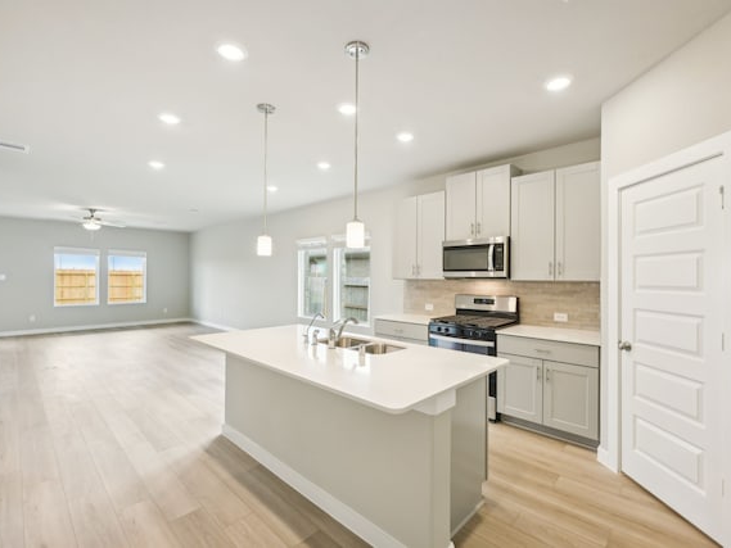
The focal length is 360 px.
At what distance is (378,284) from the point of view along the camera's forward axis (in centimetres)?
544

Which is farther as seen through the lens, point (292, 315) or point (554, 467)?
point (292, 315)

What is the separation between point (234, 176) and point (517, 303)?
3.87 metres

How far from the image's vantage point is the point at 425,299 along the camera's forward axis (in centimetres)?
479

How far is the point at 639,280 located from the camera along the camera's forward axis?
94.3 inches

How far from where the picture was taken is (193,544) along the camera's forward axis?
6.34 feet

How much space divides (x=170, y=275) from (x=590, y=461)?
10723 millimetres

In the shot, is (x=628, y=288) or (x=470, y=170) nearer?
(x=628, y=288)

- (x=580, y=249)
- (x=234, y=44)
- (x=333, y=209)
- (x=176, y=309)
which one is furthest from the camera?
(x=176, y=309)

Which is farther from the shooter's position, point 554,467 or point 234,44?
point 554,467

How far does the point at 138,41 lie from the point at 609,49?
267 cm

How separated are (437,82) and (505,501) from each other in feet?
9.07

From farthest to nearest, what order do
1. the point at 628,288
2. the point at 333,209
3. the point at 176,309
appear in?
the point at 176,309 → the point at 333,209 → the point at 628,288

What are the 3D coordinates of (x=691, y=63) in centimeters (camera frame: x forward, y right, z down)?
(197, 181, -117)

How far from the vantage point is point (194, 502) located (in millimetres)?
2290

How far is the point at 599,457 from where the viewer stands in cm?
272

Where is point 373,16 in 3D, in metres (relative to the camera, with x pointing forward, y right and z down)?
(1.82, 0.04, -1.30)

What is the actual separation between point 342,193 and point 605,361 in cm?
424

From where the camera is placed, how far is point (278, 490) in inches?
95.1

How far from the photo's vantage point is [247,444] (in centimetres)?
293

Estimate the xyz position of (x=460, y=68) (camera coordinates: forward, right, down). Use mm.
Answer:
(2262, 599, -1290)

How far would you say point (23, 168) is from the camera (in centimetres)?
447

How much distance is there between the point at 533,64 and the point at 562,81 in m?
0.34
